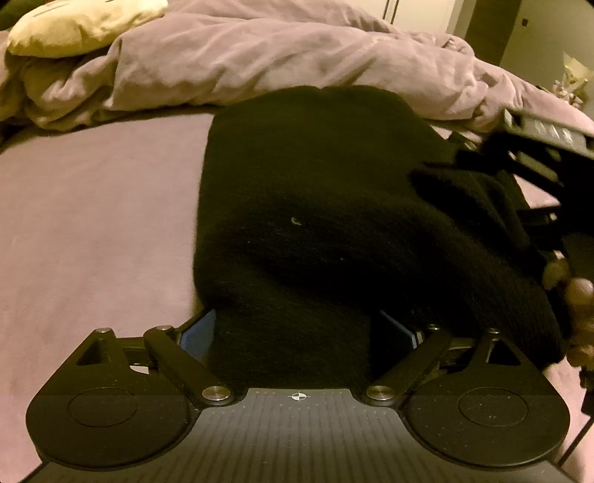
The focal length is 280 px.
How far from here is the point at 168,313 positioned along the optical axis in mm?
161

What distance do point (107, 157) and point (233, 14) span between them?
0.460 meters

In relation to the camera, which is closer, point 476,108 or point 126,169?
point 126,169

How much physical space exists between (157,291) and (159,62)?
0.308 meters

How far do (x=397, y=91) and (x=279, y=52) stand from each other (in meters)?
0.185

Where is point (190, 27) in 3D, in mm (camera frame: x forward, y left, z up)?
(296, 160, 324)

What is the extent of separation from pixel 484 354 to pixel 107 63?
0.477 meters

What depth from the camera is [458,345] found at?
0.081 meters

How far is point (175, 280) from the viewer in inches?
6.98

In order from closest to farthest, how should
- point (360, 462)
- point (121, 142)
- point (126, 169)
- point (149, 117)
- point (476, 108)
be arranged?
1. point (360, 462)
2. point (126, 169)
3. point (121, 142)
4. point (149, 117)
5. point (476, 108)

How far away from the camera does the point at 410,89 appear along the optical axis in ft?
1.174

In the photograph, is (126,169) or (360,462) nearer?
(360,462)

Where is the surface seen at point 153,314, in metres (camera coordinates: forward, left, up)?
(0.158, 0.093, -0.045)

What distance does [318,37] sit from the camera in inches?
12.73

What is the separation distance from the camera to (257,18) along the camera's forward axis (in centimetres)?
46.3

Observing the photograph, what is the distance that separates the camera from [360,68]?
1.102ft

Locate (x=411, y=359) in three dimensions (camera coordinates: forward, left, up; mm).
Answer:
(75, -35, -35)

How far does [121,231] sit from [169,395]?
188mm

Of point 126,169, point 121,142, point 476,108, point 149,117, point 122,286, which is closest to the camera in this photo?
point 122,286

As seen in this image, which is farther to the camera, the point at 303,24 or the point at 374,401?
the point at 303,24

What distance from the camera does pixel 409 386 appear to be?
6.2 centimetres

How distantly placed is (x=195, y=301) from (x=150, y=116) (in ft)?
1.013

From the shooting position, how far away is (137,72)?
0.273 m
